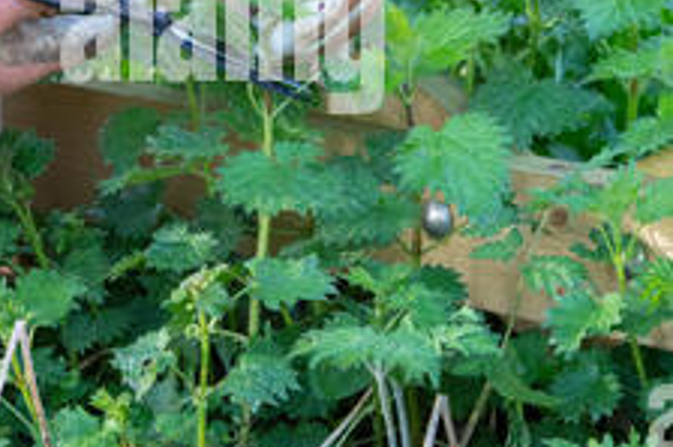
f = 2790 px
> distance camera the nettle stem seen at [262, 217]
118.2 cm.
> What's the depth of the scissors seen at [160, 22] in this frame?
118.4 cm.
